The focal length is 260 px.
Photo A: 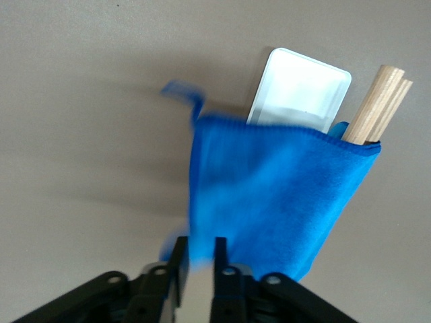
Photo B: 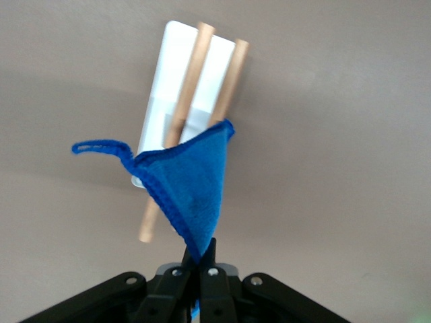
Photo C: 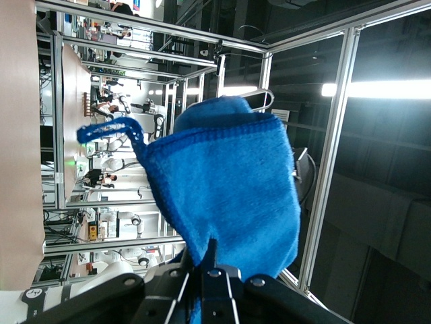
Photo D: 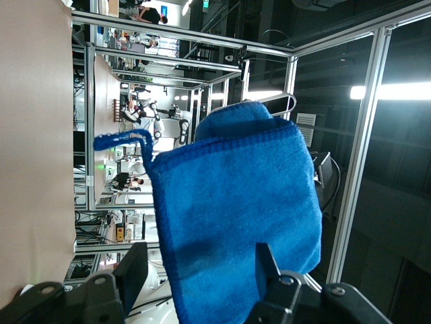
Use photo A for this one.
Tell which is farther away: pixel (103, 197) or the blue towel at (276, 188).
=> pixel (103, 197)
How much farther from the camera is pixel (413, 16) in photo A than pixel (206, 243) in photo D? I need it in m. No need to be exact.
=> 0.14
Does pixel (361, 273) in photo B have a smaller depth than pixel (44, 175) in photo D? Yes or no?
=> Yes
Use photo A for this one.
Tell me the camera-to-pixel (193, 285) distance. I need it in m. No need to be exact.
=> 0.41
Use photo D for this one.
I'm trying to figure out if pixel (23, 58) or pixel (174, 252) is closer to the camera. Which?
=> pixel (174, 252)
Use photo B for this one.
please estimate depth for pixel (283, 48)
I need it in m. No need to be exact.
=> 0.37
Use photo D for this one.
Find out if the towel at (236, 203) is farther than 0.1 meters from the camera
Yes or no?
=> Yes
